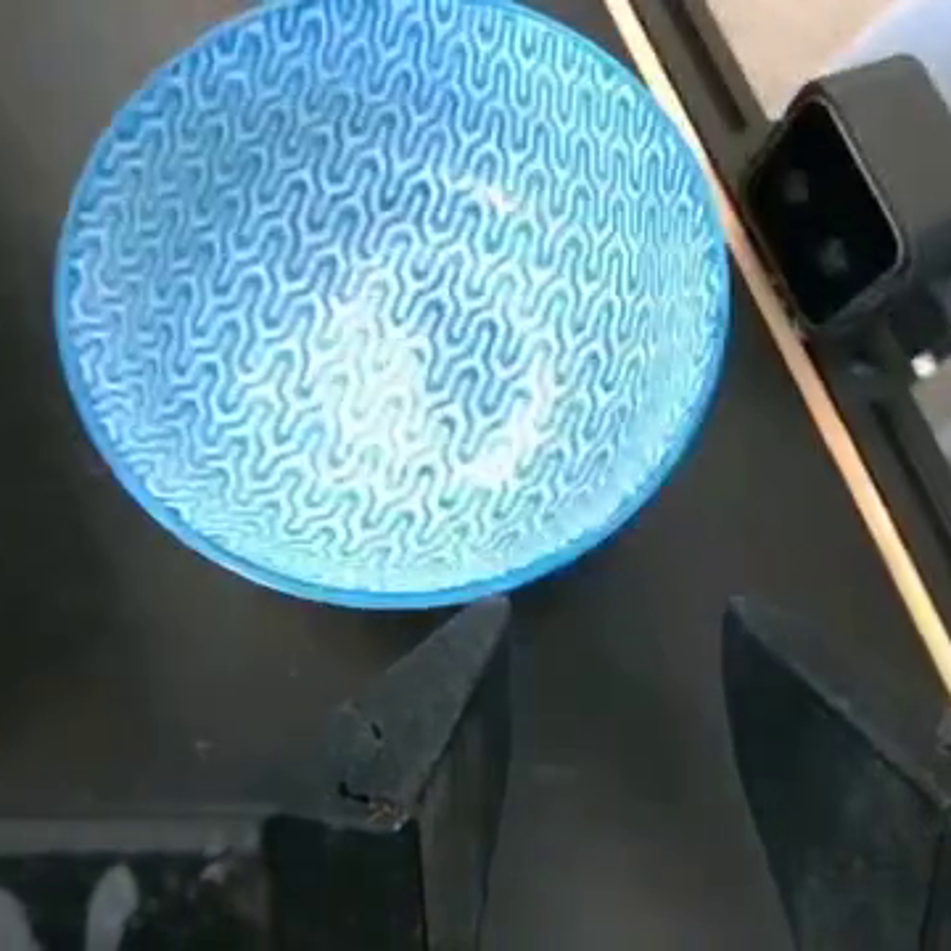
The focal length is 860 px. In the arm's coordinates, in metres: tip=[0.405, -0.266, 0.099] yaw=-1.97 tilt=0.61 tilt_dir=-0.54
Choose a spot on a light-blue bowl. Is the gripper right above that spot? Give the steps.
Light-blue bowl: at (389, 289)
Going straight down, the gripper lands at: (553, 664)
Offset right in the picture: about -0.037 m
Offset up in the picture: about 0.075 m
Picture right, in the arm's axes = (cos(yaw), sin(yaw)) = (cos(-1.97), sin(-1.97)) = (-0.389, -0.921)
Picture up, in the arm's axes = (-sin(yaw), cos(yaw)) = (0.921, -0.389)
Move = offset right * picture right + offset up * picture up = -0.037 * (-0.389, -0.921) + 0.075 * (0.921, -0.389) = (0.083, 0.005) m
Goal = tip + move = (0.405, -0.266) + (0.083, 0.005) = (0.488, -0.261) m
Length of the move = sqrt(0.083^2 + 0.005^2) = 0.083 m
Lined up (within 0.02 m)? 0.083 >= 0.02, so no
